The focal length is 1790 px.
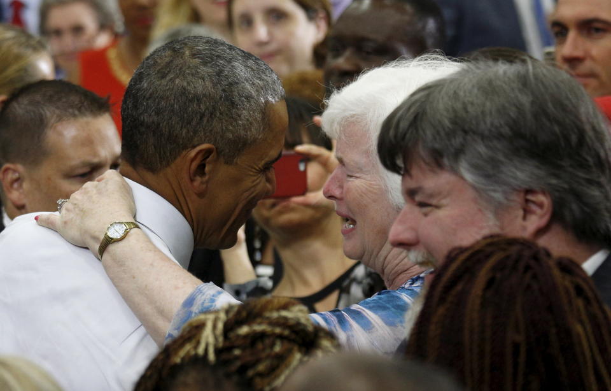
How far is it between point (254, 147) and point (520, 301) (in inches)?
80.9

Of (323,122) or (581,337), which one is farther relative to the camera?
(323,122)

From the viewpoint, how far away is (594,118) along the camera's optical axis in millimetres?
3721

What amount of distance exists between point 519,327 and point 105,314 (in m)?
1.67

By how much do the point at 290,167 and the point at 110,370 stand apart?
3411 mm

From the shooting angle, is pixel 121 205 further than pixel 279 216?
No

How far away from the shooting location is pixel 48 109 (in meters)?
6.72

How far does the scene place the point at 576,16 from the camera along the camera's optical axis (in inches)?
292

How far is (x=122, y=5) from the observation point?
11.8 m

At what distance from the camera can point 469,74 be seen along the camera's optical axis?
387 centimetres

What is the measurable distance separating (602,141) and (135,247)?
133cm

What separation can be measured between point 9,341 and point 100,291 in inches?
10.3

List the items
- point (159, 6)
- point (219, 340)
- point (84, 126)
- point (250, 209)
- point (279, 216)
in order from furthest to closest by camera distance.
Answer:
point (159, 6), point (279, 216), point (84, 126), point (250, 209), point (219, 340)

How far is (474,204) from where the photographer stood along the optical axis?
3.70 m

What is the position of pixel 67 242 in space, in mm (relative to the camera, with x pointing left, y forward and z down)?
(633, 4742, 124)

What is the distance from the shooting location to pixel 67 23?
1353cm

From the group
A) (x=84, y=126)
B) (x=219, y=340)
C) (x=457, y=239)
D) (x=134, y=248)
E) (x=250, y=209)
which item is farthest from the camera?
(x=84, y=126)

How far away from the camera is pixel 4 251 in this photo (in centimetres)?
472

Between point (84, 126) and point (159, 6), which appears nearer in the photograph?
point (84, 126)

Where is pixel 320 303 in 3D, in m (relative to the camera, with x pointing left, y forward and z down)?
(-0.06, 7.62, 0.46)

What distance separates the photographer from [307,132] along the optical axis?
26.2 ft

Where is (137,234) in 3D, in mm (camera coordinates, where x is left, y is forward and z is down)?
(435, 4617, 100)

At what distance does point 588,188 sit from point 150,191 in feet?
5.36
